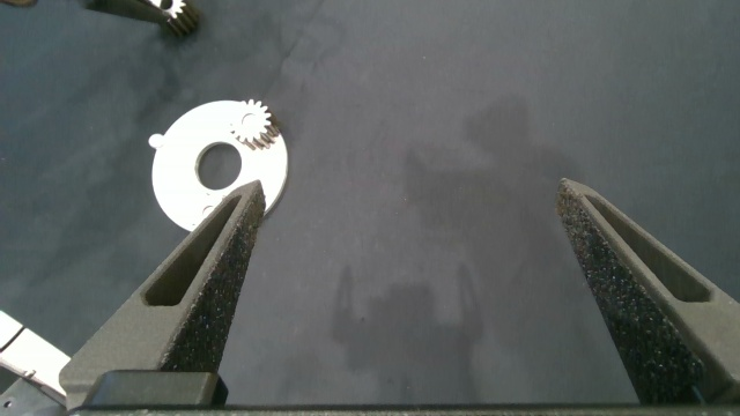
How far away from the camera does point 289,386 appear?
1.105ft

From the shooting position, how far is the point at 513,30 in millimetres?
382

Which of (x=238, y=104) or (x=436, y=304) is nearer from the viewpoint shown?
(x=436, y=304)

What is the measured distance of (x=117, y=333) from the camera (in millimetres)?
70

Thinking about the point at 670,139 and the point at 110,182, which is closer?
the point at 670,139

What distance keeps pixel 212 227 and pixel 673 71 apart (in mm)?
446

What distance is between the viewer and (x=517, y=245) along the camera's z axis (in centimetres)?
34.3

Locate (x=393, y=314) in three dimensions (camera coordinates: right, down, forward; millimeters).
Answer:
(17, 97, 341)

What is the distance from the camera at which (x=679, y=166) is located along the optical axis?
0.344m

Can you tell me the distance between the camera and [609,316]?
3.73 inches

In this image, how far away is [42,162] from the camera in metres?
0.398

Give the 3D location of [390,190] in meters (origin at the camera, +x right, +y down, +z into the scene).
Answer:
(0.014, -0.018, 0.361)

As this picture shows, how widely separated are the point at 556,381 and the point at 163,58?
0.507 metres

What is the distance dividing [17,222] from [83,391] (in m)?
0.458

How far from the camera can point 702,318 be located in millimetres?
71

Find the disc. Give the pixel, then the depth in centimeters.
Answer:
[179,185], 37.4 centimeters

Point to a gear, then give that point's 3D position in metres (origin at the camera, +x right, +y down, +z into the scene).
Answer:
[254, 125], at (-0.119, -0.082, 0.371)

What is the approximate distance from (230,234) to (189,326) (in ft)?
0.095

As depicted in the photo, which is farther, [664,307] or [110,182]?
[110,182]
